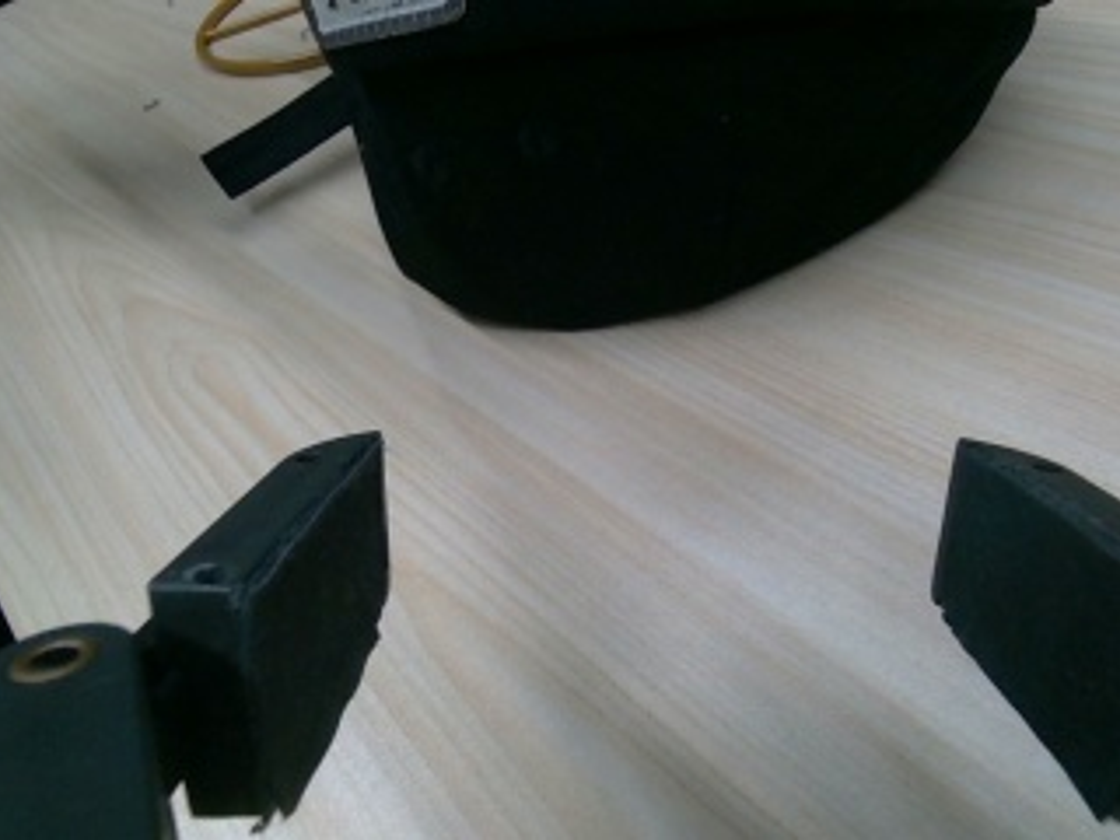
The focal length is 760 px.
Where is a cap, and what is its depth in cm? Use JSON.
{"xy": [684, 141], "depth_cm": 15.8}
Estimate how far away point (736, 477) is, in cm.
15.2
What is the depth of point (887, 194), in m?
0.186
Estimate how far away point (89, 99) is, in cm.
37.7
